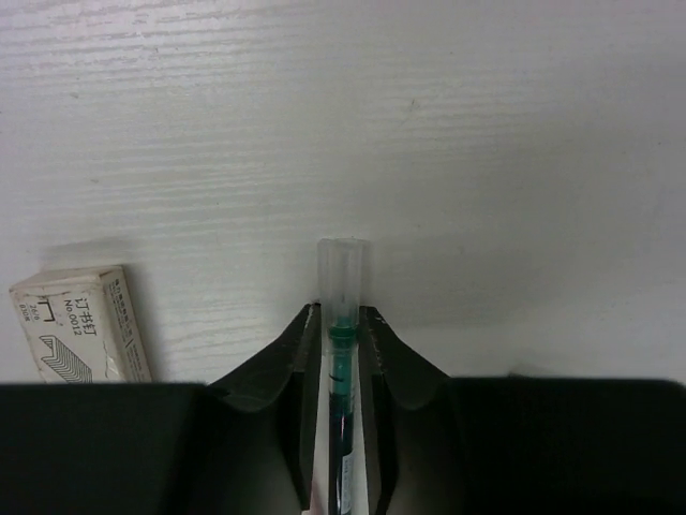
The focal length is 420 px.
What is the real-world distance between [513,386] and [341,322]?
0.12 meters

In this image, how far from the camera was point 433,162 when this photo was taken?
0.14 meters

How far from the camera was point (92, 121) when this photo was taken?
129mm

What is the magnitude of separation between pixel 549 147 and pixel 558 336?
0.231ft

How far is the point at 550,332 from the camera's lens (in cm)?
15.7

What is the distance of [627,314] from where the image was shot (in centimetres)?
15.5

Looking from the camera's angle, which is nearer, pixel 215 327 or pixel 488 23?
pixel 488 23

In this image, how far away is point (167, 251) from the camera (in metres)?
0.14

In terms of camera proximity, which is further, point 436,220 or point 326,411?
point 326,411

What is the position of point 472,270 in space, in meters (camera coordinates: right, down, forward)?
(0.047, 0.005, 0.148)

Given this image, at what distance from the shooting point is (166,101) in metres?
0.13

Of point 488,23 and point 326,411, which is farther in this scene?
point 326,411

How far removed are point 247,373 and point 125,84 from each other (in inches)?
3.80

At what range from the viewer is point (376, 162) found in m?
0.14

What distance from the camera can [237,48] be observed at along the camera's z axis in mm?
123

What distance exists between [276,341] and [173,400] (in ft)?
0.24

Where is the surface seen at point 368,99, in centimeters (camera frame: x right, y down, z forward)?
(0.9, -4.8, 12.9)

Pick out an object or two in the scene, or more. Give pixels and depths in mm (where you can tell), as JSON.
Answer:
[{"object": "white table", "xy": [482, 106], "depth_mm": 131}, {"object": "beige staple box", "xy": [79, 322], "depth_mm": 133}, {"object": "clear cap", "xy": [344, 269]}]
